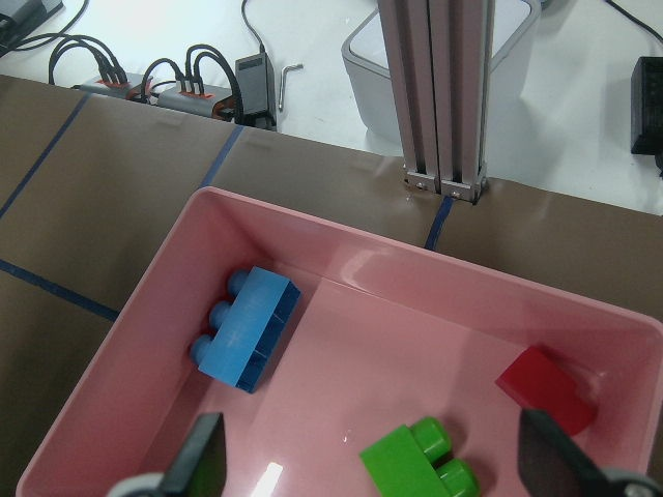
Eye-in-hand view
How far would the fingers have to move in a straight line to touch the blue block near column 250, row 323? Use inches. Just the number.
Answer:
9.3
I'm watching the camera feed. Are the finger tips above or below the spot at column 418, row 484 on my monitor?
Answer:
above
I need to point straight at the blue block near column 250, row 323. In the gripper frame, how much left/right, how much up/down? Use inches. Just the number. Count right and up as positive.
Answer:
[-3.1, -1.1]
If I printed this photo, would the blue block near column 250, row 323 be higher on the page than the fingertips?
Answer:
yes
